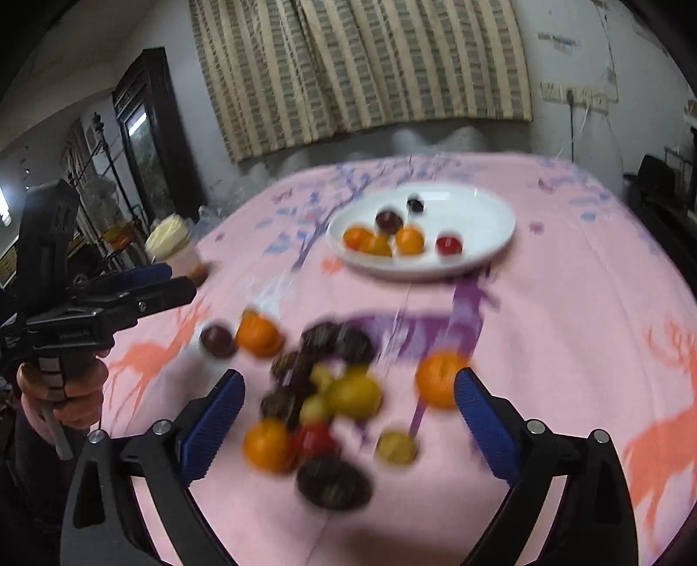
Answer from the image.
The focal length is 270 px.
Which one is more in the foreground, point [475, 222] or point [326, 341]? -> point [326, 341]
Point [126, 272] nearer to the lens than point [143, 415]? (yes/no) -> yes
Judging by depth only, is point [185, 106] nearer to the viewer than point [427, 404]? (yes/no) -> no
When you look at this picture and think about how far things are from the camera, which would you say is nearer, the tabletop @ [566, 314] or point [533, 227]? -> The tabletop @ [566, 314] is closer.
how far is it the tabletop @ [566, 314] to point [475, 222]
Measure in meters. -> They're about 0.193 metres apart.
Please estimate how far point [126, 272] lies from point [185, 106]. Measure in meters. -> They're about 1.650 metres apart.
